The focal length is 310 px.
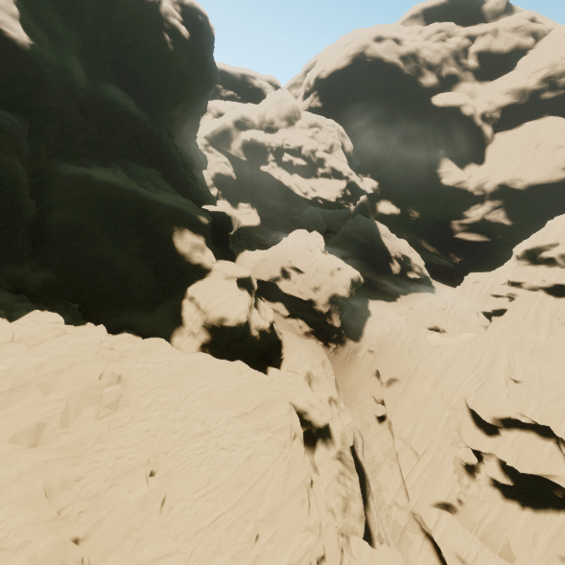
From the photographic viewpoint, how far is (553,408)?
25.6 m

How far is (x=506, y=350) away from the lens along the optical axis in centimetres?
3531

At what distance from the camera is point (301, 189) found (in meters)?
59.3

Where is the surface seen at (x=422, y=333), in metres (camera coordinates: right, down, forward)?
(19.09, 6.91, 42.44)

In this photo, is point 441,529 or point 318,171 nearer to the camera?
point 441,529

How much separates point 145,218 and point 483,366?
38.4 m

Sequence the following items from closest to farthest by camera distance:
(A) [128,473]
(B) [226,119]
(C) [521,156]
(A) [128,473]
(B) [226,119]
(C) [521,156]

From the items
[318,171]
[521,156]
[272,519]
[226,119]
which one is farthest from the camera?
[521,156]

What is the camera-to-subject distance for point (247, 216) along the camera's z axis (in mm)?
62372

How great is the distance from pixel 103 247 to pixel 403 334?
122 feet

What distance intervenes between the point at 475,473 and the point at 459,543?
5.74m

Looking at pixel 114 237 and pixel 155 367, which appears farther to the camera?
pixel 114 237

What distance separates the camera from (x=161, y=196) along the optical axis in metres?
30.6

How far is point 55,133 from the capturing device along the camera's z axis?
26.6 metres

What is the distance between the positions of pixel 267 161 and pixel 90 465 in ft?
206

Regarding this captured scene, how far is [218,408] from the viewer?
18.2 meters

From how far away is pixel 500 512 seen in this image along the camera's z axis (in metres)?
25.3

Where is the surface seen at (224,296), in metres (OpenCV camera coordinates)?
(-5.15, 1.26, 27.20)

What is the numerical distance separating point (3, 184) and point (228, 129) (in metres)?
55.7

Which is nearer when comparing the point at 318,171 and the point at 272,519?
the point at 272,519

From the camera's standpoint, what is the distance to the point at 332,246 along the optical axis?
68414 mm

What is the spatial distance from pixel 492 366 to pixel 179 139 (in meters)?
46.8

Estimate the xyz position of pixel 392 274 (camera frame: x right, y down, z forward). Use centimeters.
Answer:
(2148, -155, 6039)
